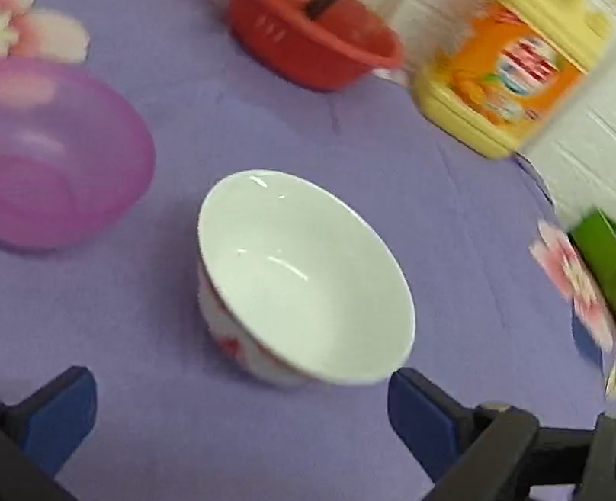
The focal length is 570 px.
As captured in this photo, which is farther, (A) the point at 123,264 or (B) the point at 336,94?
(B) the point at 336,94

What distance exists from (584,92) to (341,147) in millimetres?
476

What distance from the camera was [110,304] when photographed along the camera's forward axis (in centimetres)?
23.6

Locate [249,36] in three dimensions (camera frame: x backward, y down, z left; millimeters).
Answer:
(-448, -178, 46)

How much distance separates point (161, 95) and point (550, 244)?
1.463 ft

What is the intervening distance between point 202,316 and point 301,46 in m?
0.262

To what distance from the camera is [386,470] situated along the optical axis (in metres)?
0.268

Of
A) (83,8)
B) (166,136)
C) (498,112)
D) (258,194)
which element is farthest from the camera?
(498,112)

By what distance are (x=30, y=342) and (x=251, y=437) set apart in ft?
0.331

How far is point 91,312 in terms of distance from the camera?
228 mm

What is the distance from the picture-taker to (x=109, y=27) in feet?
1.211

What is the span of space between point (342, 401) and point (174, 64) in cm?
25.9

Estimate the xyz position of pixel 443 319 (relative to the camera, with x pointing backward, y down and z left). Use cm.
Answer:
(-37.6, 4.7, -9.2)

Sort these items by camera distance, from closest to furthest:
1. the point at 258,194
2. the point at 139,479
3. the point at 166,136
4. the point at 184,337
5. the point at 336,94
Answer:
the point at 139,479 < the point at 184,337 < the point at 258,194 < the point at 166,136 < the point at 336,94

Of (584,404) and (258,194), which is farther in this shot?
(584,404)

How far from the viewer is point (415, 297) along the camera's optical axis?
373 millimetres

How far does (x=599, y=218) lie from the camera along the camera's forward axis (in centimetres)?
88.4

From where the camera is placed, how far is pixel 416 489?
0.884ft

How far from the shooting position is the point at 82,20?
0.357 meters

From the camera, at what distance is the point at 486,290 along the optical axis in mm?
439

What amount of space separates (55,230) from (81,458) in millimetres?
87

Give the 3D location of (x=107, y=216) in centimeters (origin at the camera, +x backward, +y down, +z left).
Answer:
(-21.5, -1.3, 7.9)

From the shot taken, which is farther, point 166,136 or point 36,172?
point 166,136
